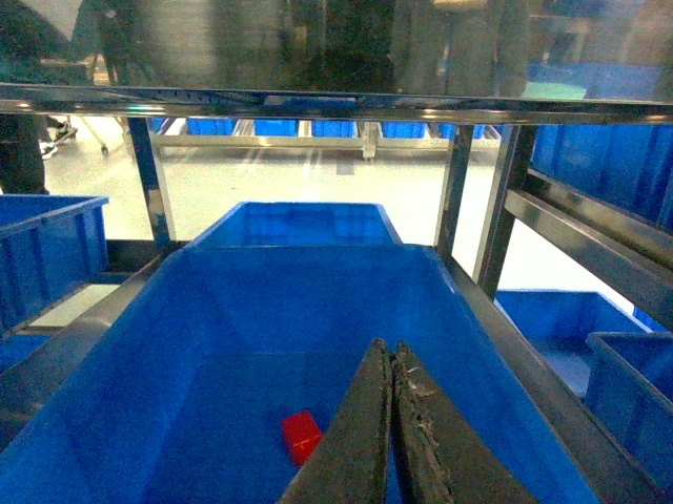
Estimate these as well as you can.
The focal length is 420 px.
To point the jaws dead-on at the red block at pixel column 302, row 435, how much should they move horizontally and vertically in the gripper frame?
(A) 5 cm to the right / 30 cm up (B) 5 cm to the left / 30 cm up (C) 5 cm to the right / 30 cm down (D) 5 cm to the left / 30 cm down
Answer: D
What's the forward offset of the red block at pixel column 302, row 435 from the fingertips along the tool axis?
(A) 10 cm (B) 21 cm (C) 44 cm (D) 4 cm
Answer: B
